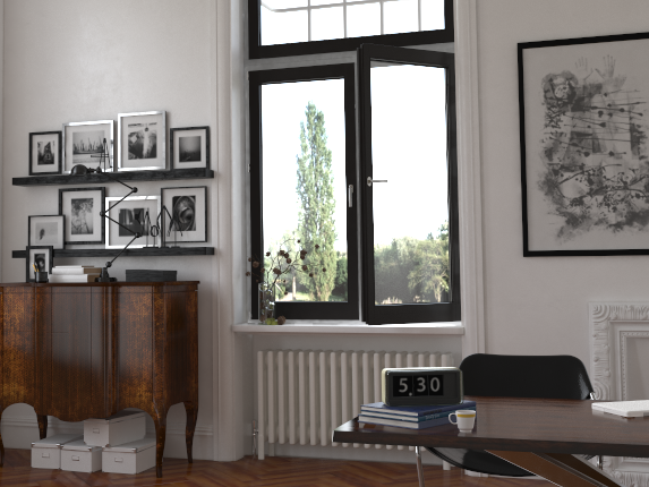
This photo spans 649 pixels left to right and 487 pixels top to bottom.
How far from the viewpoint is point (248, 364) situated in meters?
7.06

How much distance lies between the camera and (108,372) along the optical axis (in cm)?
628

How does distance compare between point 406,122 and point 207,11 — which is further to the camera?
point 207,11

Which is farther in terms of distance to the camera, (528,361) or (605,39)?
(605,39)

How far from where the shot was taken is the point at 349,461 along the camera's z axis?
674 centimetres

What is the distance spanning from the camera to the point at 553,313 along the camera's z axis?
6.18m

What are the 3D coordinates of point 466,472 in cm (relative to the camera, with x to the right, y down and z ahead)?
(87, 141, 633)

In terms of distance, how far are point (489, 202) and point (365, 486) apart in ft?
6.18

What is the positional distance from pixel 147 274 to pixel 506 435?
147 inches

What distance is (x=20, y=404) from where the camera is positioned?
724 cm

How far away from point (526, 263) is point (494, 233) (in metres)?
0.26

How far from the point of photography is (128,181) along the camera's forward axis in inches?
274

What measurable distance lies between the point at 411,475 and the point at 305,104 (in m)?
2.56

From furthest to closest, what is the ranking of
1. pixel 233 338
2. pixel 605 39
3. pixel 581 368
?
pixel 233 338
pixel 605 39
pixel 581 368

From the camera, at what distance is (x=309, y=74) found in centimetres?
692

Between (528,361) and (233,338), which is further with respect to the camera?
(233,338)

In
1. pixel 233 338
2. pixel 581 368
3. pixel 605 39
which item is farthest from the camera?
pixel 233 338

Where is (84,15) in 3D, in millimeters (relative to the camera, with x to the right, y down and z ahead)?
(-1744, -1657, 7149)

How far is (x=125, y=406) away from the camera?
628cm

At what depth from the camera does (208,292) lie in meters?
6.83

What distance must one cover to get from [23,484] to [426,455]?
8.48ft

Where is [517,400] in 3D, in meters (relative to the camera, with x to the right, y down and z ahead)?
(0.77, 0.63, 4.11)

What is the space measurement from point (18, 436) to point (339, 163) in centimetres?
304
